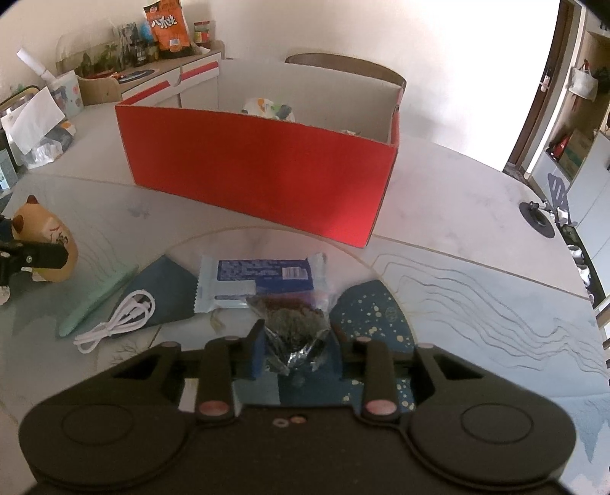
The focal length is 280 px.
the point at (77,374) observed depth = 15.4 centimetres
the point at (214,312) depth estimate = 20.5 centimetres
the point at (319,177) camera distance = 21.3 centimetres
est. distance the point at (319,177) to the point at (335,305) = 10.1 centimetres
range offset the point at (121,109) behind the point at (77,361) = 5.5 centimetres
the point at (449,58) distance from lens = 73.3 centimetres
